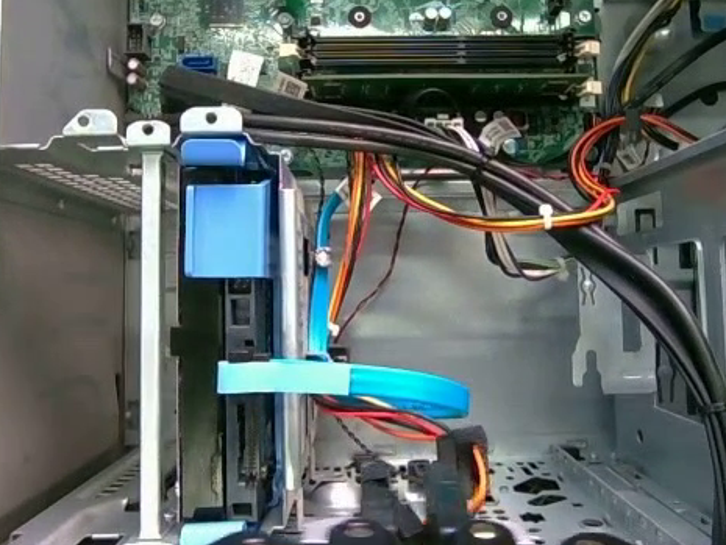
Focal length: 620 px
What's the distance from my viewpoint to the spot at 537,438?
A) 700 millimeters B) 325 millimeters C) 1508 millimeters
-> B) 325 millimeters
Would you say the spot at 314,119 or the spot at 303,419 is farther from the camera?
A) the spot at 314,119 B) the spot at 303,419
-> A) the spot at 314,119
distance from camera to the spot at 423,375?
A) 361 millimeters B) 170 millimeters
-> B) 170 millimeters
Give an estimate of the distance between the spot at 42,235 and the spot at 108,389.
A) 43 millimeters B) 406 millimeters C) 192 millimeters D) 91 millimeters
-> D) 91 millimeters
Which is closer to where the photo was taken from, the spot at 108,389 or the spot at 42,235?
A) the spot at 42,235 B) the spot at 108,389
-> A) the spot at 42,235
